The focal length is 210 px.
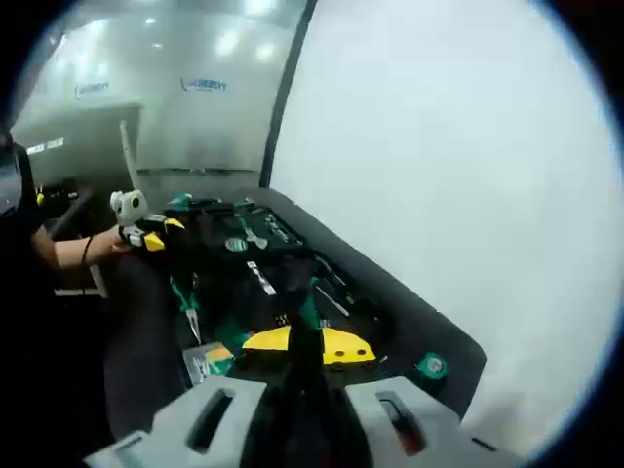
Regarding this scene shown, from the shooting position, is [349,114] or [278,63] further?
[278,63]

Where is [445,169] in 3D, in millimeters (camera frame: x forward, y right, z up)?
(419, 332, 161)

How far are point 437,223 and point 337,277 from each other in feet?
0.941

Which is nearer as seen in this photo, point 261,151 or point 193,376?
point 193,376

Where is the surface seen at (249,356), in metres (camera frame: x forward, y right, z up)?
(0.073, -0.027, -0.052)

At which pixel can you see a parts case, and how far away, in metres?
(207, 363), 0.199 metres

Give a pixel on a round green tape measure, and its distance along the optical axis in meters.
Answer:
(430,366), 0.262 meters

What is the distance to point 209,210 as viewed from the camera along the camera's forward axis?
592mm

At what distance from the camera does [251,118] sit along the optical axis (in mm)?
914

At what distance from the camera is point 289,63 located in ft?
2.658

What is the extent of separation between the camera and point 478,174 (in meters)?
0.346

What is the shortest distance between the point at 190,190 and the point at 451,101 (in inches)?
40.85

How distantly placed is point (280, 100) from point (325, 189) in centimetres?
59.0

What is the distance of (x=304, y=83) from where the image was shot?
81.6 cm

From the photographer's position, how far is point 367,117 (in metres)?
0.589

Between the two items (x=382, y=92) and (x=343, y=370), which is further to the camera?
(x=382, y=92)

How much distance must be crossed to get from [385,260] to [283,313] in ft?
1.266

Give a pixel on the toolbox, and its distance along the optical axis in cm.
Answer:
(283, 263), 45.5 cm

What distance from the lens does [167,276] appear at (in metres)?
0.307

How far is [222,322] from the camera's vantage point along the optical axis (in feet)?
0.879
